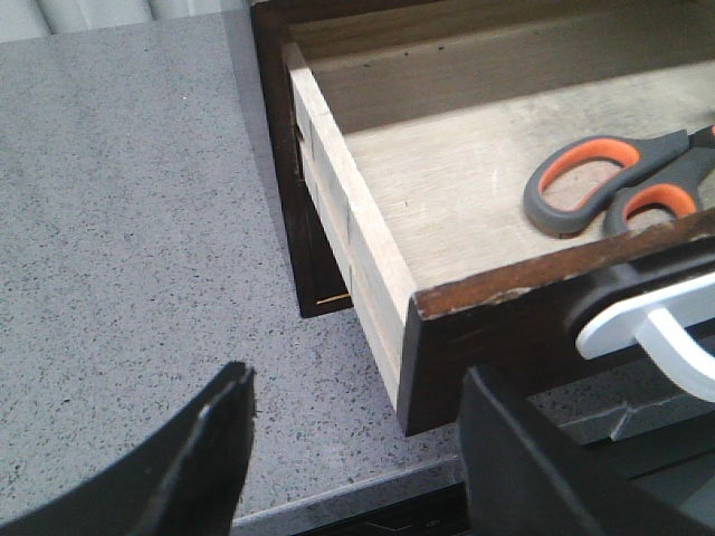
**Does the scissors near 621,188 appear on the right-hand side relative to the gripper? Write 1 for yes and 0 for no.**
1

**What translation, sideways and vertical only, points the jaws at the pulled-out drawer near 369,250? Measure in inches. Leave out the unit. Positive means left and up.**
(-0.2, 0.3)

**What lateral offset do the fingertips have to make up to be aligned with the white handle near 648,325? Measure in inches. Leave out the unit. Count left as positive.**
-3.5

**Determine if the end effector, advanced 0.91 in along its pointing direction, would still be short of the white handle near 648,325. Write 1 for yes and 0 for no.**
1

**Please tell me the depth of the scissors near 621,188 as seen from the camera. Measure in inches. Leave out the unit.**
10.4

